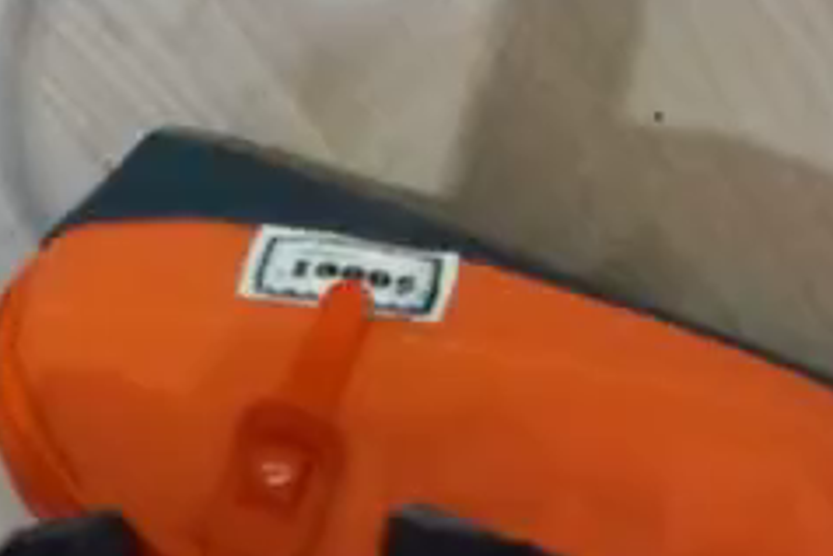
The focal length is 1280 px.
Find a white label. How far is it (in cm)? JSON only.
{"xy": [299, 264], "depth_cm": 23.4}
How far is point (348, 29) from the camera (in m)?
0.250
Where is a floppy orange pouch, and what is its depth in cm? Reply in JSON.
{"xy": [278, 365], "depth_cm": 22.7}
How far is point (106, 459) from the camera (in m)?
0.224
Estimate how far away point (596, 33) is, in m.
0.241
